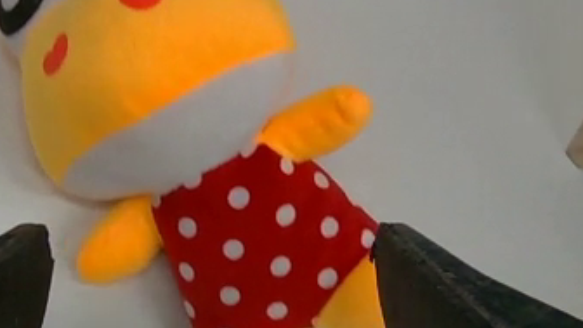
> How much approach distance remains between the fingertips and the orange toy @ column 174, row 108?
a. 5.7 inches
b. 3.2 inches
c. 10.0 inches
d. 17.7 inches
b.
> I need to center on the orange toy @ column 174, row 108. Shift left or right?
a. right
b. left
b.
